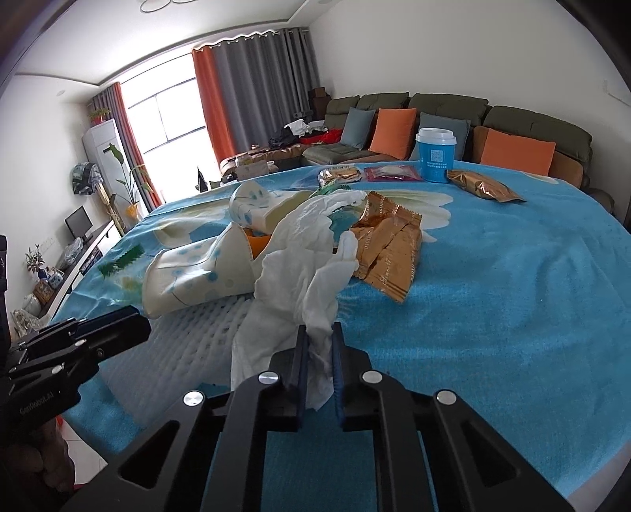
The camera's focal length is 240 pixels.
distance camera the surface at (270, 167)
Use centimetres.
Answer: 116.7
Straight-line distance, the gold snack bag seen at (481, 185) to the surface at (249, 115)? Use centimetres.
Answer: 376.2
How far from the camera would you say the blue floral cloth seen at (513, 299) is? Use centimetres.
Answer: 12.5
